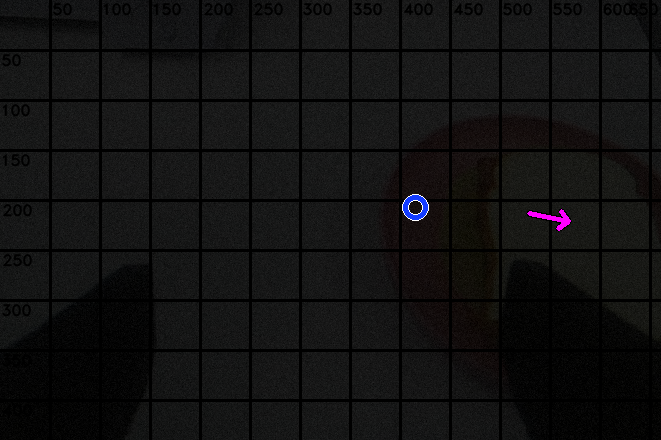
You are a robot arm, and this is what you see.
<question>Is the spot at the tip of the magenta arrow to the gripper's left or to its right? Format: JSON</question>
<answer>{"answer": "right"}</answer>
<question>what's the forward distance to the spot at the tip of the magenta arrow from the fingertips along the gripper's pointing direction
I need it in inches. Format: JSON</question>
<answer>{"answer_in": 8.5}</answer>
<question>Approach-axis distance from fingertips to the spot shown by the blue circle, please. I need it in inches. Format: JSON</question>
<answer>{"answer_in": 10.6}</answer>
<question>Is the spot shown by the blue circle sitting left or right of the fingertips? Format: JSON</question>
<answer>{"answer": "right"}</answer>
